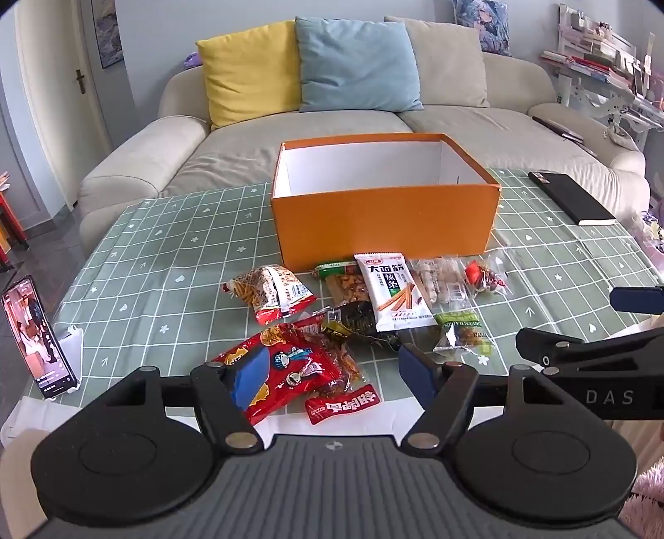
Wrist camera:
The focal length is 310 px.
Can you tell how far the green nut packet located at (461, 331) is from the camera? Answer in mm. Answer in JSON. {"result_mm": 278}
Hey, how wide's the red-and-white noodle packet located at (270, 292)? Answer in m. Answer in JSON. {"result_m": 0.069}
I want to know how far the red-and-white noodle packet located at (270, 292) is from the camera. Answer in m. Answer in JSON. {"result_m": 0.338}
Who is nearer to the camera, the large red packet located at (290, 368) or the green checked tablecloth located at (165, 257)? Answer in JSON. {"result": "large red packet"}
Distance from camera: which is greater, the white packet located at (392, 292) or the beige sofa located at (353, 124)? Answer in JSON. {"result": "beige sofa"}
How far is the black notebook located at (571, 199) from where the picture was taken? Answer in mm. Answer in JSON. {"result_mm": 508}
